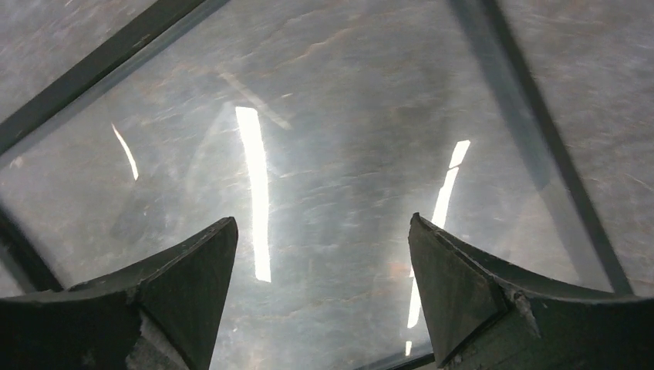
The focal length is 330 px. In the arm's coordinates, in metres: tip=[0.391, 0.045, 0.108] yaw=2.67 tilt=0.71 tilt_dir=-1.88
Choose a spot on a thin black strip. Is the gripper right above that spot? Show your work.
Thin black strip: at (493, 15)
Spot straight below the gripper: (342, 184)
Gap right in the image: about 0.096 m
Gap up in the image: about 0.112 m
Image right, in the arm's axes = (cos(yaw), sin(yaw)) = (cos(2.67), sin(2.67)) = (-0.891, 0.454)
Image up, in the arm's axes = (-sin(yaw), cos(yaw)) = (-0.454, -0.891)
Move = gap right * image right + gap up * image up = 0.096 * (-0.891, 0.454) + 0.112 * (-0.454, -0.891) = (-0.136, -0.056) m
Target = tip + move = (0.391, 0.045) + (-0.136, -0.056) = (0.255, -0.011) m
Length of the move = sqrt((-0.136)^2 + (-0.056)^2) = 0.147 m
Lined up (within 0.02 m)? 0.147 >= 0.02, so no
